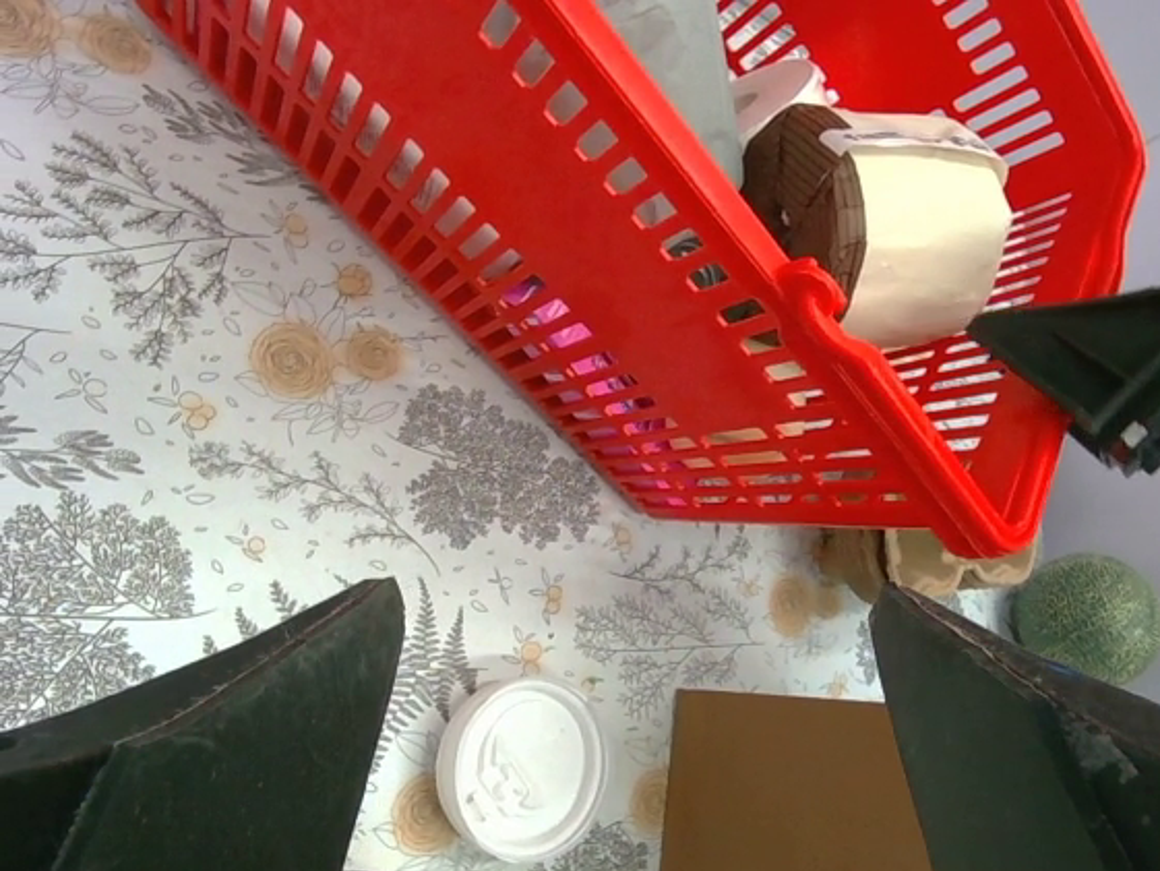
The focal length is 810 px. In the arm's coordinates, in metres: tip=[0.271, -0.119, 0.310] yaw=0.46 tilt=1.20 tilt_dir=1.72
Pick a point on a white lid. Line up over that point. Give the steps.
White lid: at (522, 760)
Spot straight below the gripper: (248, 646)
Gap right in the picture ≈ 0.133 m
Gap up in the picture ≈ -0.055 m
Picture right, in the arm's axes = (cos(yaw), sin(yaw)) = (cos(0.46), sin(0.46)) = (0.896, 0.444)
Picture up, in the arm's axes = (-sin(yaw), cos(yaw)) = (-0.444, 0.896)
Move = gap right * picture right + gap up * picture up = 0.133 * (0.896, 0.444) + (-0.055) * (-0.444, 0.896) = (0.144, 0.010) m
Target = tip + move = (0.271, -0.119) + (0.144, 0.010) = (0.415, -0.109) m
Distance to move = sqrt(0.144^2 + 0.010^2) = 0.144 m
Lined up before the move (within 0.02 m)? 0.144 >= 0.02, so no
